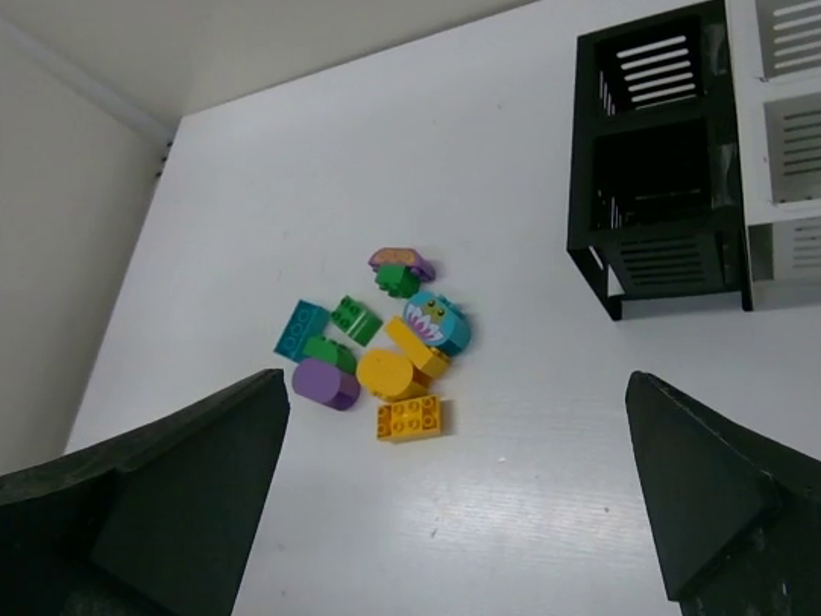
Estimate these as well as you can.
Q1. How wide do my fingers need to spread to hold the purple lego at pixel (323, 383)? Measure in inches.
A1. about 1.4 inches

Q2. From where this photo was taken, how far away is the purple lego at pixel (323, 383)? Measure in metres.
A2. about 0.564 metres

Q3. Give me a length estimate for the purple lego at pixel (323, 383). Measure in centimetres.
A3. about 6.9 centimetres

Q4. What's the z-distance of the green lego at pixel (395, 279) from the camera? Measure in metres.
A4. about 0.574 metres

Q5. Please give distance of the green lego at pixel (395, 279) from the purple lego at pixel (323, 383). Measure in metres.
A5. about 0.119 metres

